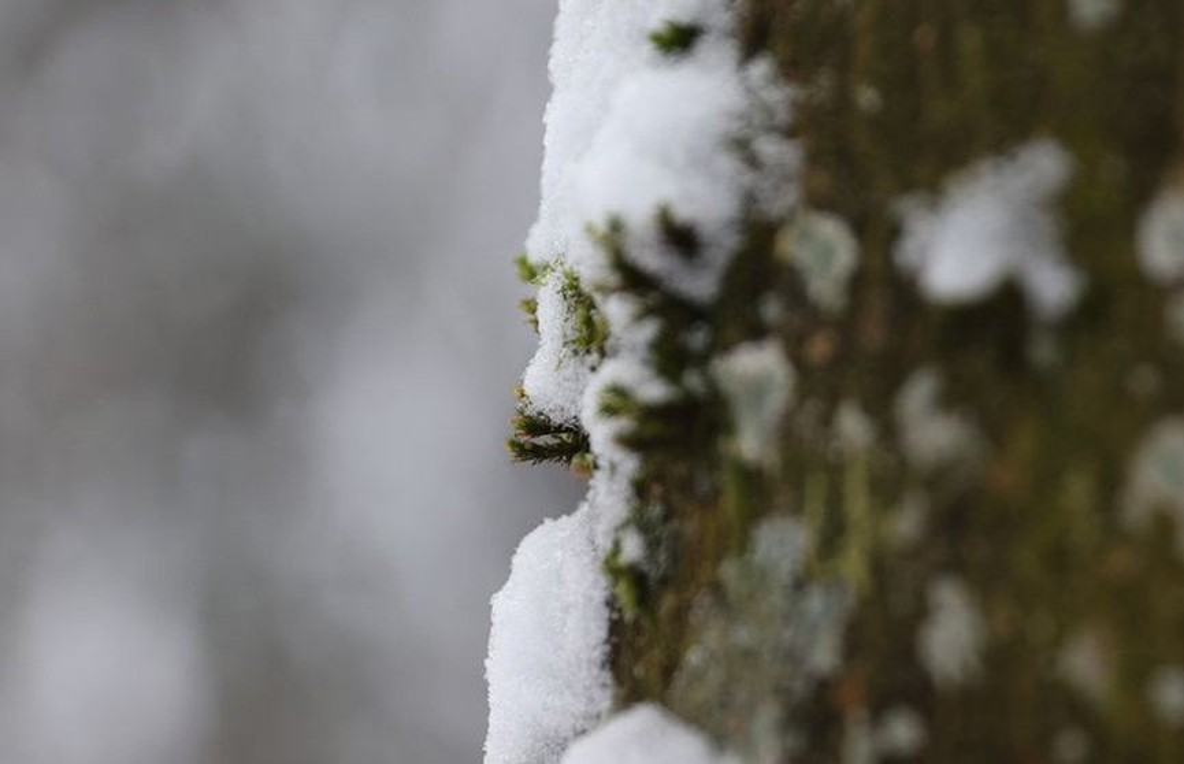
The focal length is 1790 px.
Taking its longest dimension, the pale lichen patch at (756, 396) measures about 0.7 inches.
Along the camera's viewing axis, the pale lichen patch at (756, 396) is 9.7 inches out.
